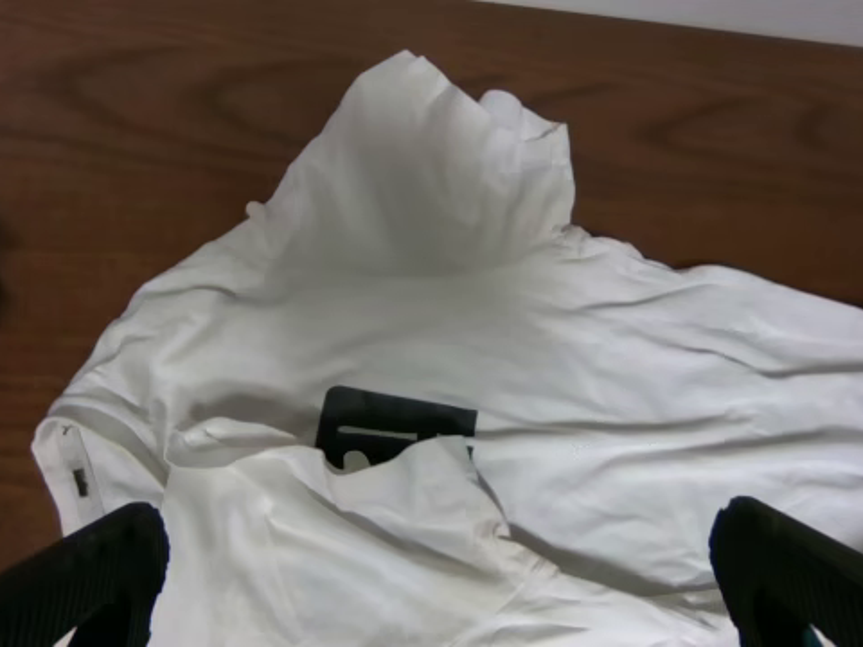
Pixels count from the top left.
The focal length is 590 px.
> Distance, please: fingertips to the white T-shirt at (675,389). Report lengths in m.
The fingertips are 0.304 metres from the white T-shirt at (675,389).
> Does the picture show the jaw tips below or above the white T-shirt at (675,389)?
The jaw tips appear below the white T-shirt at (675,389) in the picture.
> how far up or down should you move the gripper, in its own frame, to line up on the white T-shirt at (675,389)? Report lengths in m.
In the tool frame, the vertical correction needed to align with the white T-shirt at (675,389) is 0.123 metres down.
